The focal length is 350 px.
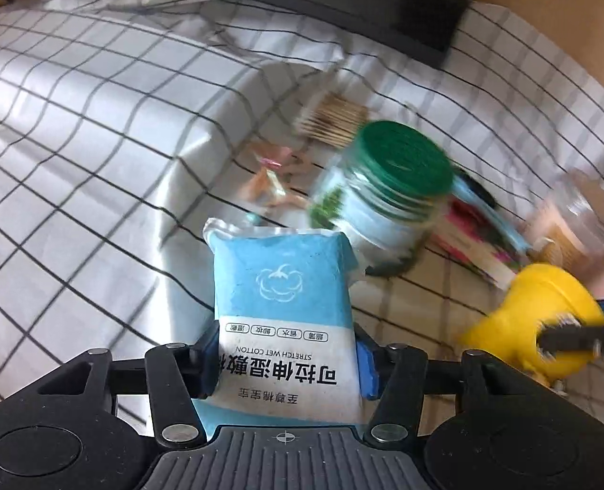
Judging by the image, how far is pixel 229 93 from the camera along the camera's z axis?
25.5cm

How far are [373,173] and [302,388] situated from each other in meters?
0.114

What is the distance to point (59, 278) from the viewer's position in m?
0.176

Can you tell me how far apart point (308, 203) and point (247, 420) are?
0.571 ft

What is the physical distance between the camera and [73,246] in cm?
18.9

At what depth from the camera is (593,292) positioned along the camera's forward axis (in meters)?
0.290

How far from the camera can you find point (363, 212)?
0.624ft

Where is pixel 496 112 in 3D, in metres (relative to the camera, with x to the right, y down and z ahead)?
(0.243, -0.165, 0.379)

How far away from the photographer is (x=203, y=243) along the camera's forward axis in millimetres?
217

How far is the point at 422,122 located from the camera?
375mm

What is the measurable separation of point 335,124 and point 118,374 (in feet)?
0.904

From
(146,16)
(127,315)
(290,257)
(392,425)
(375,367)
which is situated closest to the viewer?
(392,425)

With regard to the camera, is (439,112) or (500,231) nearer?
(500,231)

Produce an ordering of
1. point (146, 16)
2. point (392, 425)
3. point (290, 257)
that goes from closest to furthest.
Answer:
point (392, 425) < point (290, 257) < point (146, 16)

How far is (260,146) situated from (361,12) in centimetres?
17.0

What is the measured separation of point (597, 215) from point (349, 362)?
249mm

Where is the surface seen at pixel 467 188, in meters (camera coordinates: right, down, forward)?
(0.133, -0.046, 0.265)

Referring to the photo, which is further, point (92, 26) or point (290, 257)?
point (92, 26)

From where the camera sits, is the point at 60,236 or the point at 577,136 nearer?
the point at 60,236

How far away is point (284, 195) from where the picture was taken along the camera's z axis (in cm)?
25.4

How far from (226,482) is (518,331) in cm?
19.2

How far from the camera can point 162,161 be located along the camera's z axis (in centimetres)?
23.4

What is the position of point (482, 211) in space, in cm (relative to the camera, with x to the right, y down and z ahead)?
(14.1, -2.6, 25.5)
